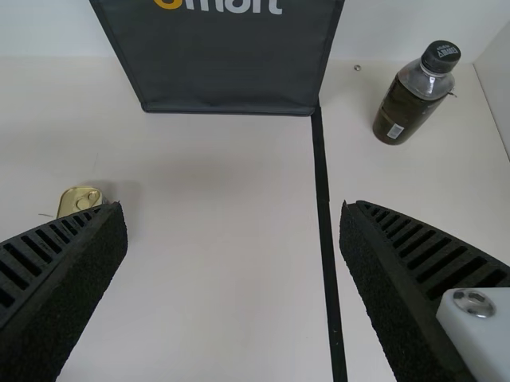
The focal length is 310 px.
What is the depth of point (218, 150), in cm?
50.7
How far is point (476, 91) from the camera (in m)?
0.565
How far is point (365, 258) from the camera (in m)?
0.091
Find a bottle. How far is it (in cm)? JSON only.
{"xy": [424, 83], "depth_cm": 40.0}
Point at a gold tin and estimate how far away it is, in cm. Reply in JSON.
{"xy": [80, 198], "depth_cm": 42.0}
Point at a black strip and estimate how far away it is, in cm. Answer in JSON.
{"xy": [317, 133], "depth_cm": 52.3}
